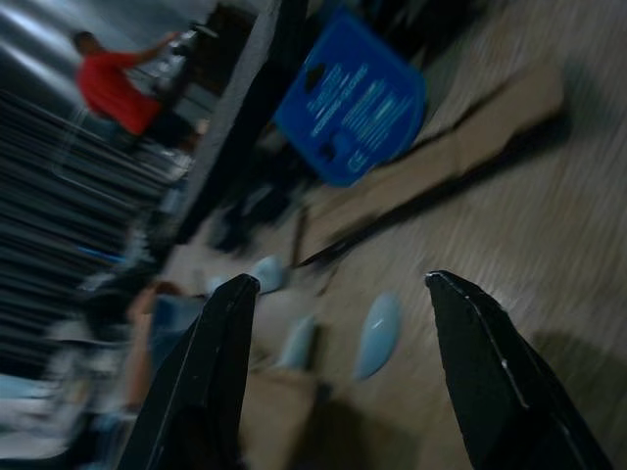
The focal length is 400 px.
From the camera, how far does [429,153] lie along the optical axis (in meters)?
0.165

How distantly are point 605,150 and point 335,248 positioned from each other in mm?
120

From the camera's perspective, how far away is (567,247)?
0.378 ft

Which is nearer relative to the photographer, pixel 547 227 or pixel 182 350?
pixel 182 350

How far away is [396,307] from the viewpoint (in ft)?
0.518

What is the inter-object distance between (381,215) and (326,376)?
0.247 ft

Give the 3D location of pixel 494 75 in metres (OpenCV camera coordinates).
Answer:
(0.068, -0.061, 0.155)

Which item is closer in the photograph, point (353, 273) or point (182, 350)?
point (182, 350)

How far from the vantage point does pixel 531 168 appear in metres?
0.131

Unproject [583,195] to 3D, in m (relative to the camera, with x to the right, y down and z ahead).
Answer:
(0.077, -0.011, 0.116)

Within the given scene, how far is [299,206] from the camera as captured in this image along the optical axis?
0.267m

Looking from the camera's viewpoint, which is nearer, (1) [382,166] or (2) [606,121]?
(2) [606,121]

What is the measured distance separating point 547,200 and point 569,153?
0.61 inches

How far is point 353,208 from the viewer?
199 millimetres

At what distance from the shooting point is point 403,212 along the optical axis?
170 mm

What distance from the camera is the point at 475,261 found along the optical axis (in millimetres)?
138

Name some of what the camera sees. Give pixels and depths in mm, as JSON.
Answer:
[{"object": "blue card", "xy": [353, 98], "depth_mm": 203}, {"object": "pale scrap", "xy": [377, 334], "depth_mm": 158}, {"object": "strip", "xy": [460, 151], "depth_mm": 151}]
